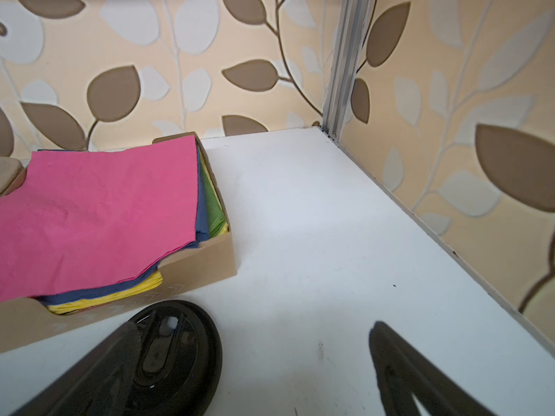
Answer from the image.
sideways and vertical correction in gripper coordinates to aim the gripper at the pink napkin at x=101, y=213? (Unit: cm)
15.0 cm left and 2.6 cm down
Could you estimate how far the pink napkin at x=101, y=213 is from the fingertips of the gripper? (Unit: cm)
about 20.8 cm
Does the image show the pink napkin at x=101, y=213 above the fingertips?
yes
